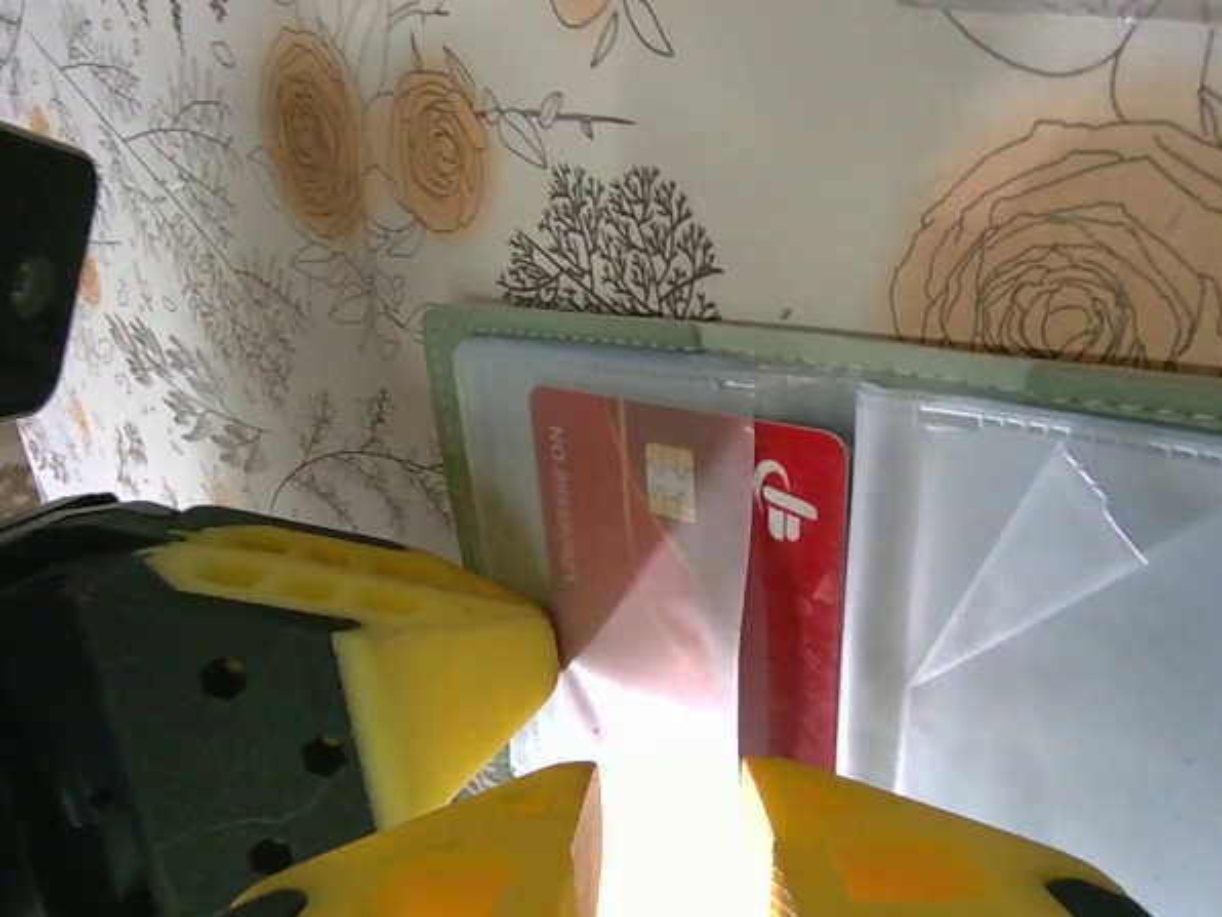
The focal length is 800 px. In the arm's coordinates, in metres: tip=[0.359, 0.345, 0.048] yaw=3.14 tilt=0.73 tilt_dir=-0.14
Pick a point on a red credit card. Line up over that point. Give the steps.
Red credit card: pixel (800, 503)
Going straight down, the gripper lands at: (797, 694)
Error right in the picture ≈ 0.000 m
Error up in the picture ≈ 0.028 m
Picture right, in the arm's axes = (cos(yaw), sin(yaw)) = (cos(3.14), sin(3.14)) = (-1.000, 0.002)
Picture up, in the arm's axes = (-sin(yaw), cos(yaw)) = (-0.002, -1.000)
Move = error right · picture right + error up · picture up = 0.000 · (-1.000, 0.002) + 0.028 · (-0.002, -1.000) = (0.000, -0.028) m
Target = tip + move = (0.359, 0.345) + (0.000, -0.028) = (0.359, 0.317) m
Distance to move = √(0.000² + (-0.028)²) = 0.028 m
Lined up before the move (within 0.02 m)? 0.028 ≥ 0.02, so no
